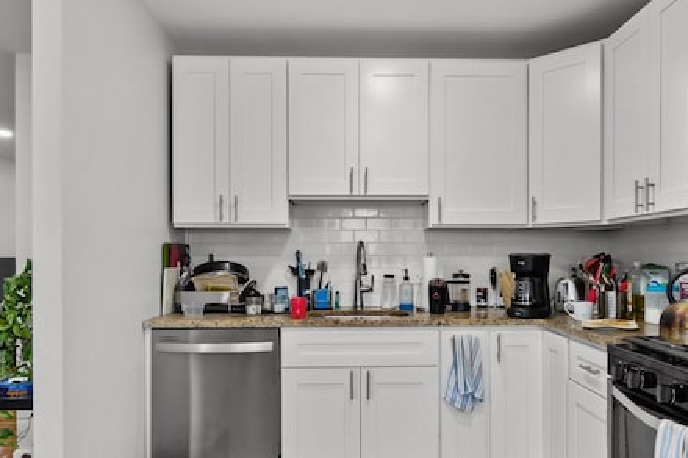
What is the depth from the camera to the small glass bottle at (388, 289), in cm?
332.8
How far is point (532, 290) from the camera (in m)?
2.828
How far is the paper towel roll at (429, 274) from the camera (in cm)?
318.9
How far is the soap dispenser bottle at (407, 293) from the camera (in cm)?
326.4
